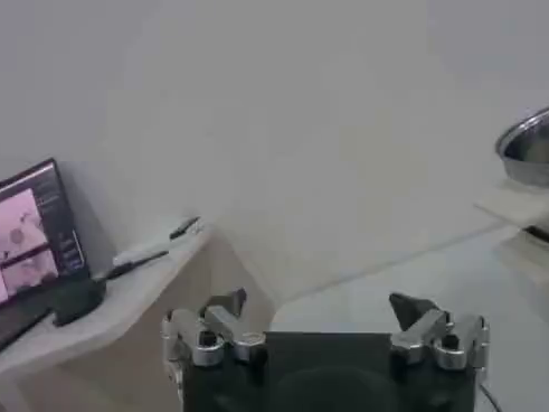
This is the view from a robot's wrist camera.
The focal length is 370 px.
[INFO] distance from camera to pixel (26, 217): 77 centimetres.
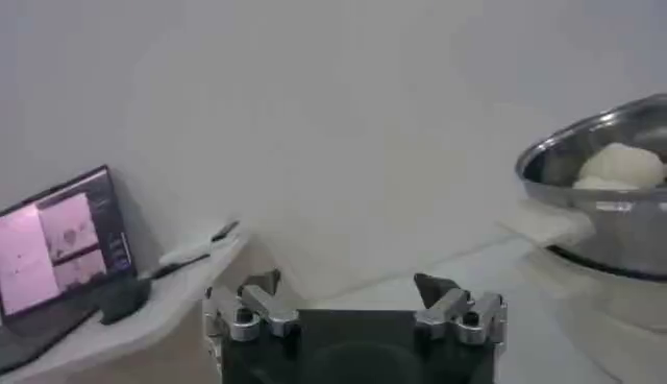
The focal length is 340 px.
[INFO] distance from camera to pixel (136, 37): 67 centimetres.
